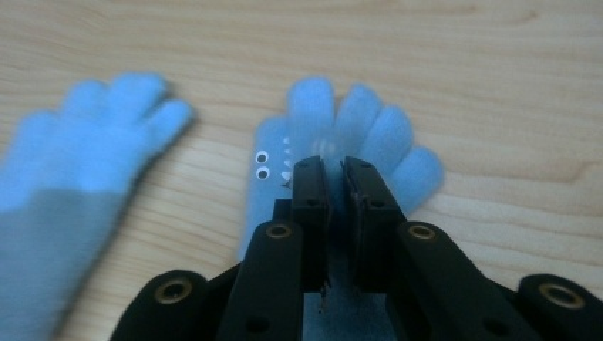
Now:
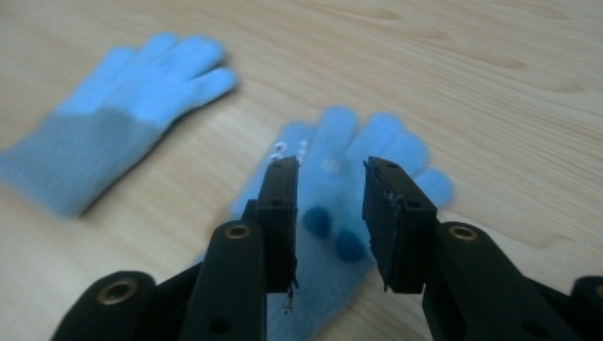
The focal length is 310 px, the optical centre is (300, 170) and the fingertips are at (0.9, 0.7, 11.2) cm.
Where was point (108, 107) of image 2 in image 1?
[45, 190]
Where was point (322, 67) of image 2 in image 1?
[279, 67]
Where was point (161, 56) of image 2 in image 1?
[92, 109]
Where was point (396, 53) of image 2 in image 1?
[351, 30]
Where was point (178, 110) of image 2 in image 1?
[135, 165]
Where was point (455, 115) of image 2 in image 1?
[436, 76]
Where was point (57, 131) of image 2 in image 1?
out of view
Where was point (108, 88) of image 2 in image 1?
[37, 168]
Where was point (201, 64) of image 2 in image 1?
[143, 104]
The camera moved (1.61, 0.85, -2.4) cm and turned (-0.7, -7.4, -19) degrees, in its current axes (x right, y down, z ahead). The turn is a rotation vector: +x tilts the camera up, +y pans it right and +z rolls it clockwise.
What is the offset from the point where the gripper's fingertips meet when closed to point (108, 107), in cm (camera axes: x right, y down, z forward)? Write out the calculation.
Same point in image 1: (45, 190)
Lens distortion: small
Without the rotation = (45, 190) rotated by (0.7, 7.4, 19) degrees = (112, 114)
Shift in y = 114 - 107 = 7 px, too small to triangulate
Estimated depth ~ 16.7 cm
Right of the camera = (x - centre x) * depth / focal length = (108 - 300) * 16.7 / 310 = -10.3 cm
Down from the camera = (y - centre y) * depth / focal length = (107 - 170) * 16.7 / 310 = -3.4 cm
Offset = (right, down, depth) - fingertips = (-10.3, -3.4, 16.7) - (0.9, 0.7, 11.2) = (-11.2, -4.1, 5.5) cm
Between the fingers? no
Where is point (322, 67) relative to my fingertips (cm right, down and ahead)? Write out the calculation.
Same point in image 1: (279, 67)
Lens distortion: small
Without the rotation = (279, 67) rotated by (0.7, 7.4, 19) degrees = (354, 68)
Shift in x = 354 - 322 = 32 px
Pixels from centre = 354 - 300 = 54 px
Depth = (focal length * move right - pixels from centre * move ahead) / shift = (310 * 1.61 - 54 * (-2.4)) / 32 = (499.1 - (-129.6)) / 32 = 628.7 / 32 = 19.6 cm
Right of the camera = (x - centre x) * depth / focal length = (322 - 300) * 19.6 / 310 = 1.4 cm
Down from the camera = (y - centre y) * depth / focal length = (67 - 170) * 19.6 / 310 = -6.5 cm
Offset = (right, down, depth) - fingertips = (1.4, -6.5, 19.6) - (0.9, 0.7, 11.2) = (0.5, -7.2, 8.4) cm
Between the fingers? no
